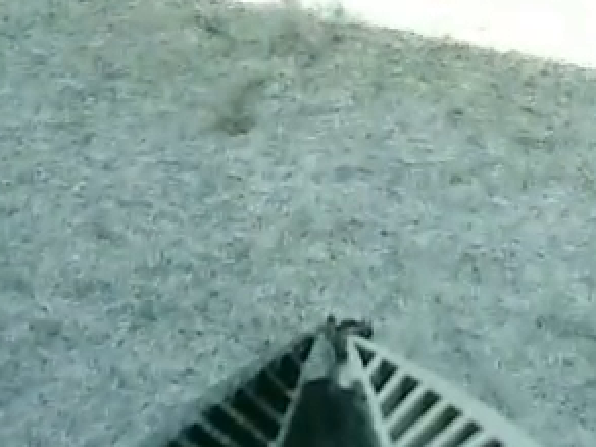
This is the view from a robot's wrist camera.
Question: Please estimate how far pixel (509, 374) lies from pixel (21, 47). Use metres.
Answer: 0.186

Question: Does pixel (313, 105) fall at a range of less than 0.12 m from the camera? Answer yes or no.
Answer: no

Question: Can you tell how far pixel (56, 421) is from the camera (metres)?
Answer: 0.220

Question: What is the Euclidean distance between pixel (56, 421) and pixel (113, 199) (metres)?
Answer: 0.067

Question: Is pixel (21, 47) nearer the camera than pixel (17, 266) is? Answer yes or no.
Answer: no

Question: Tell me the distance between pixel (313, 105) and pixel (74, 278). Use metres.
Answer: 0.091

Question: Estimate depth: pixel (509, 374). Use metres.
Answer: 0.226

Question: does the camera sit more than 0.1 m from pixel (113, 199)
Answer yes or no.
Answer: yes

